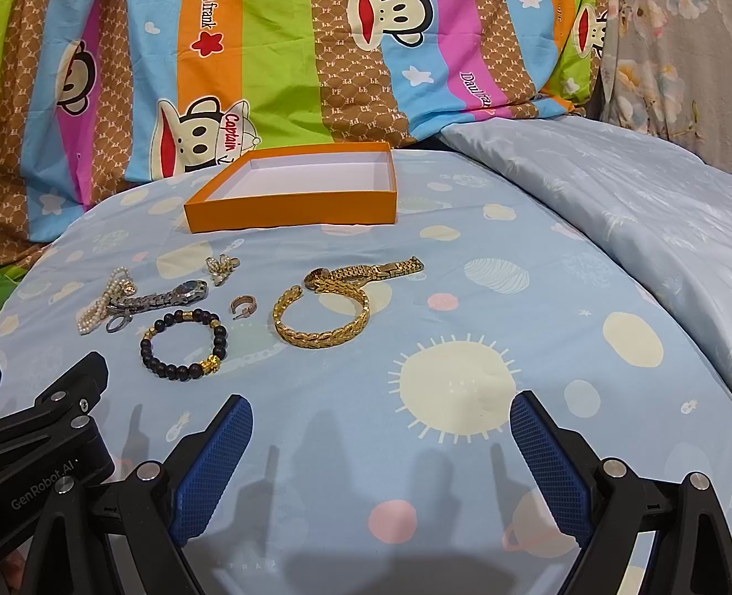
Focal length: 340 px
shallower of pixel (x=204, y=155) and pixel (x=96, y=236): pixel (x=96, y=236)
pixel (x=446, y=569) depth estimate: 4 inches
pixel (x=310, y=30) depth value: 21 inches
pixel (x=255, y=210) observed depth: 12 inches
estimated depth of pixel (x=661, y=409): 5 inches
